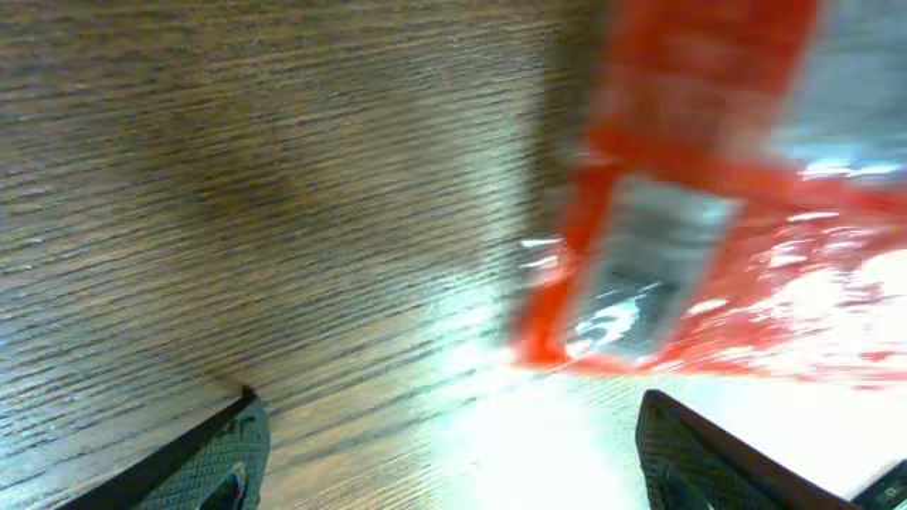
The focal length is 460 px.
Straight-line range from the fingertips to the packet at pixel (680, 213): 77mm.
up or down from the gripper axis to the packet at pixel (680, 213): Up.
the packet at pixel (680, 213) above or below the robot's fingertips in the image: Above.
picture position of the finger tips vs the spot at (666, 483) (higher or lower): Higher.
